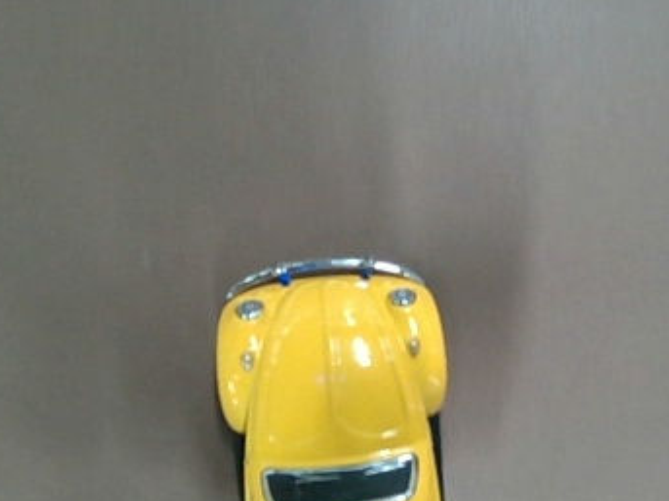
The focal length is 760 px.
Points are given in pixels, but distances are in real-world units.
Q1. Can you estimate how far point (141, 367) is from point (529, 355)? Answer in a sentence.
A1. Point (529, 355) and point (141, 367) are 8.4 centimetres apart.

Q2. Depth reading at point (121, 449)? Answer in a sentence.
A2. Point (121, 449) is at a depth of 16.5 centimetres.

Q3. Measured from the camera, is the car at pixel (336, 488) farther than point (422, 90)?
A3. Nope.

